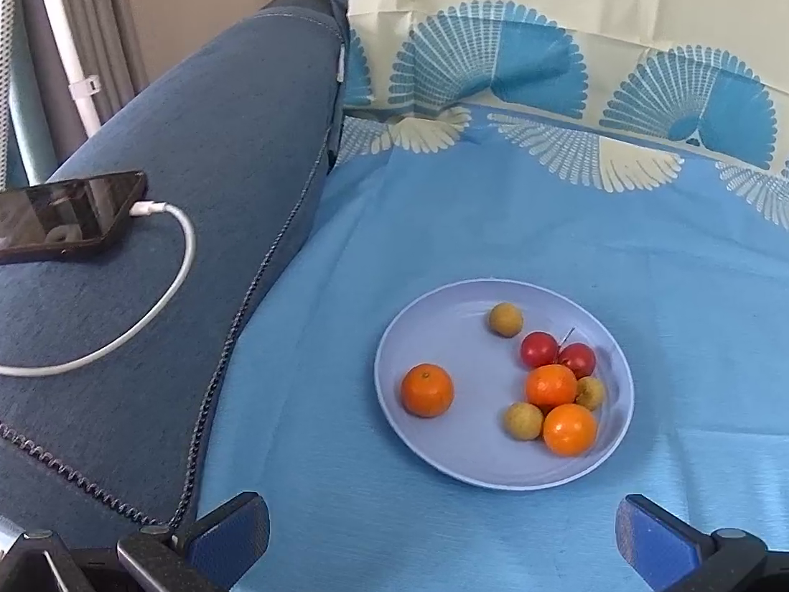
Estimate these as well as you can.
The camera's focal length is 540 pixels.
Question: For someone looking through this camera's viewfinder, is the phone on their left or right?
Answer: left

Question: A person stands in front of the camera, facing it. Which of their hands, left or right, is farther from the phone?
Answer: left

